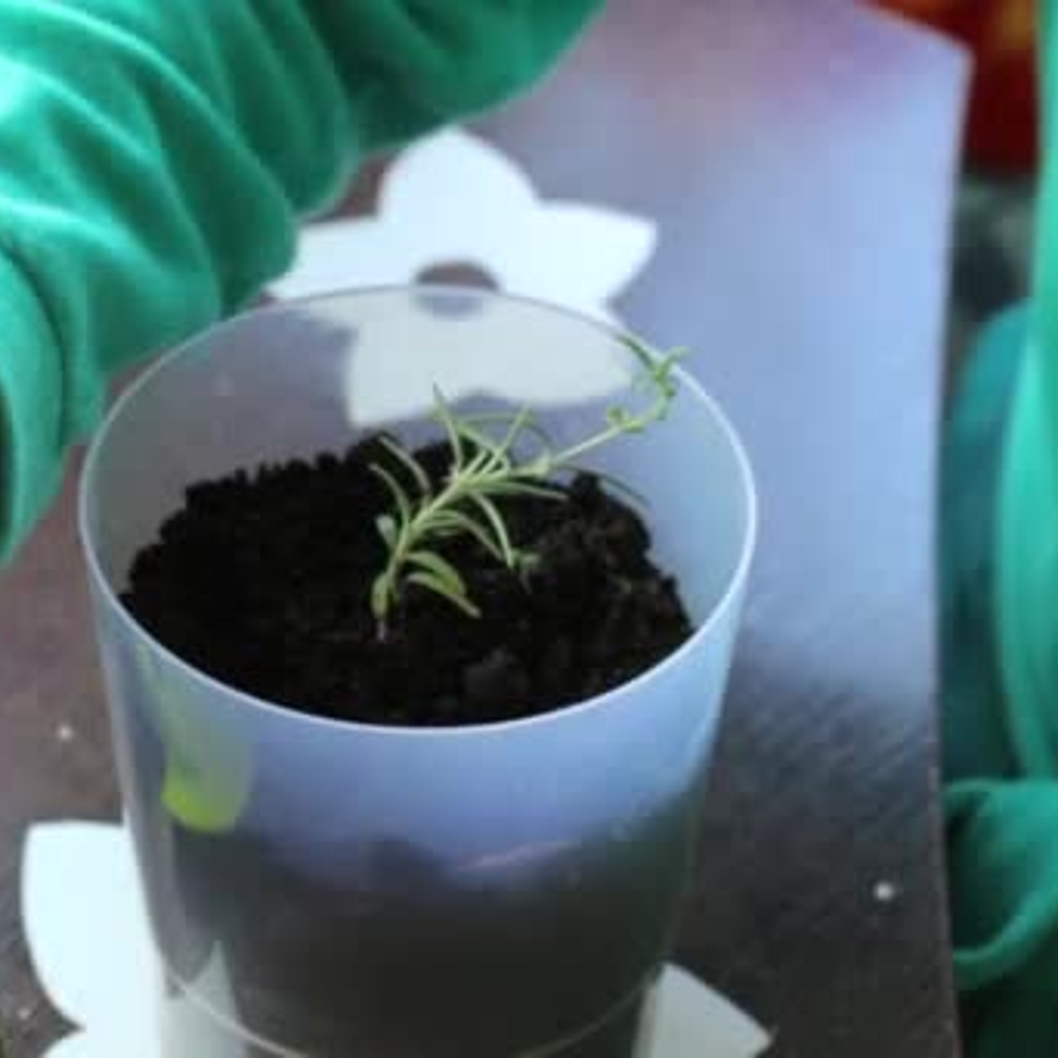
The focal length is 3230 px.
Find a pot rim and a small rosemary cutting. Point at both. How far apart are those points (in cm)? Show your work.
Pot rim: pixel (301, 716), depth ≈ 54.9 cm
Small rosemary cutting: pixel (484, 487), depth ≈ 60.2 cm
Difference across the image ≈ 5.3 cm
Depth difference = 60.2 − 54.9 = 5.3 cm
Total distance = √(difference across the image² + depth difference²) = √(5.3² + 5.3²) = 7.5 cm
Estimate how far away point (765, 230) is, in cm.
82.4
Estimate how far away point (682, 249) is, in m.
0.813
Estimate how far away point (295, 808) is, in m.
0.567
